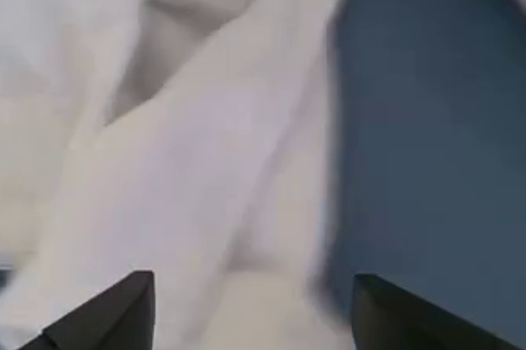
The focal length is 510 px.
Lining the jaws up with the white cloth at (55, 79) requires a translation of 10.5cm to the left and 1.9cm up.
Ignoring sideways offset, the white cloth at (55, 79) is ahead of the fingertips along the gripper's pointing direction by 23.6cm.
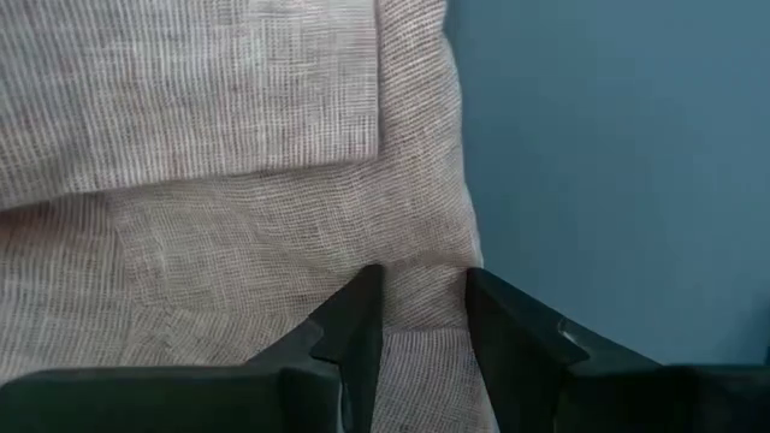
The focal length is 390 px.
Lining the jaws up with the cloth at (231, 152) requires a translation of 4.7cm to the left and 3.9cm up.
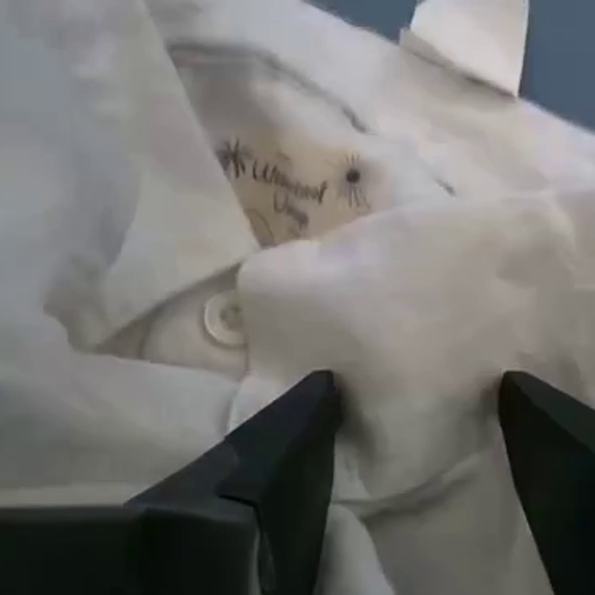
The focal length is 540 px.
Lining the jaws up with the cloth at (184, 200) requires a translation of 5.5cm to the left and 3.4cm up.
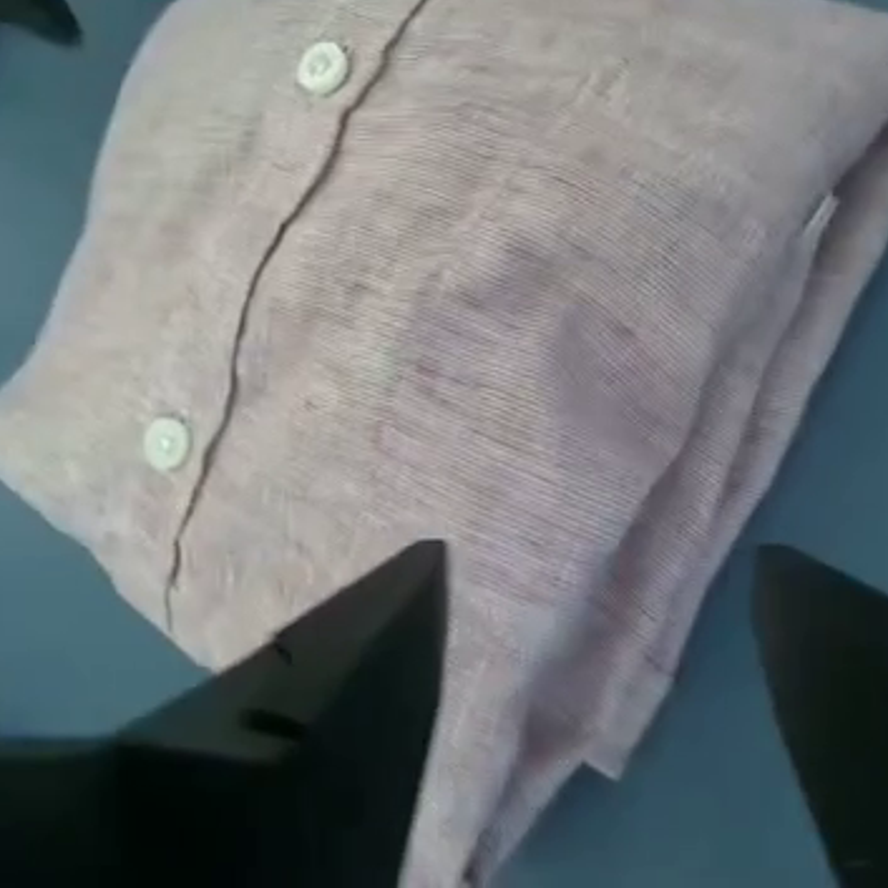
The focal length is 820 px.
Lining the jaws up with the cloth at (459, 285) requires a translation of 2.3cm to the left and 2.6cm up.
